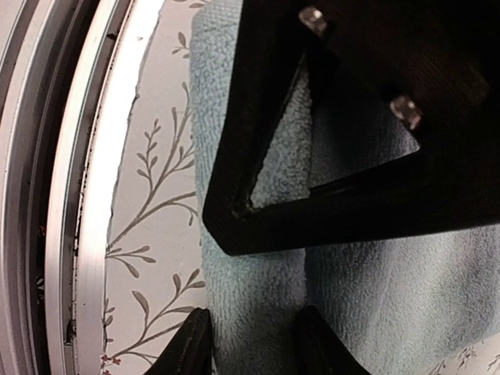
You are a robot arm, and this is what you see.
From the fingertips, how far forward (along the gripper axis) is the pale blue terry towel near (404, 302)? About 1.0 centimetres, forward only.
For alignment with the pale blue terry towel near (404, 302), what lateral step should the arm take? Just about 6.7 centimetres to the right.
